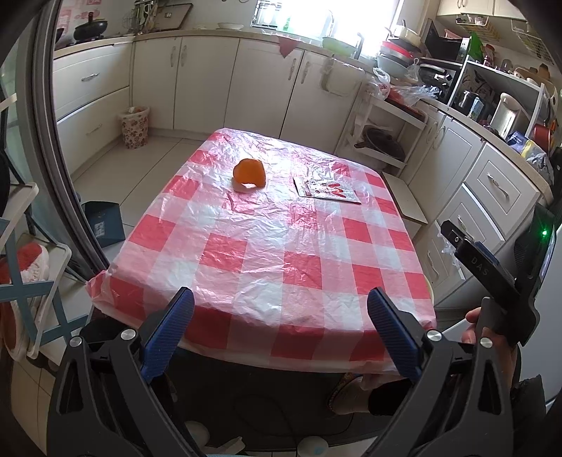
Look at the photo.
Taking depth into account, what's the distance between point x=308, y=280 and point x=190, y=349?
(A) 18.4 cm
(B) 5.5 cm
(C) 3.0 cm
(D) 10.0 cm
Answer: A
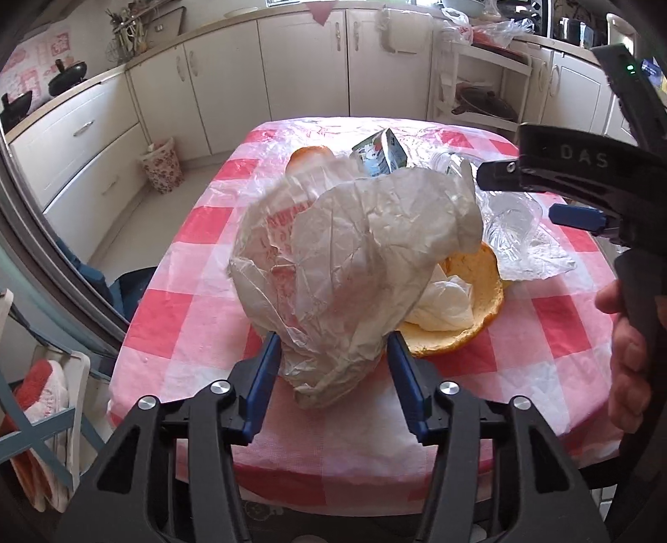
Taking depth into account, what's the distance between point x=384, y=358 and point x=369, y=430?
(A) 4.5 cm
(B) 15.6 cm
(C) 8.4 cm
Answer: A
